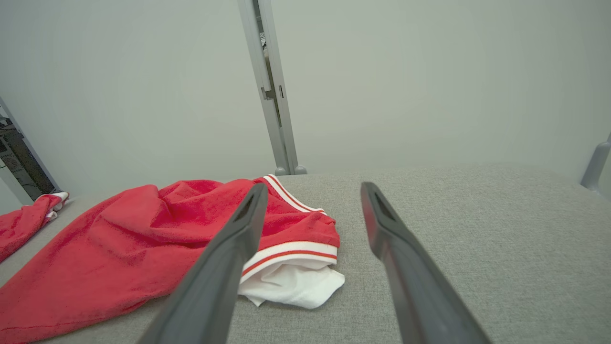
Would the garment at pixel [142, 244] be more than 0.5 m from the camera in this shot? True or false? False.
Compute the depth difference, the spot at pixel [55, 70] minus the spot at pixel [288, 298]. 0.510 m.
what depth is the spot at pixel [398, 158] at 0.733 m.
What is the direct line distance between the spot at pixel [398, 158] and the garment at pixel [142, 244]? 0.680 m.
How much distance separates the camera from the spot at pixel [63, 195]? 0.498 m.
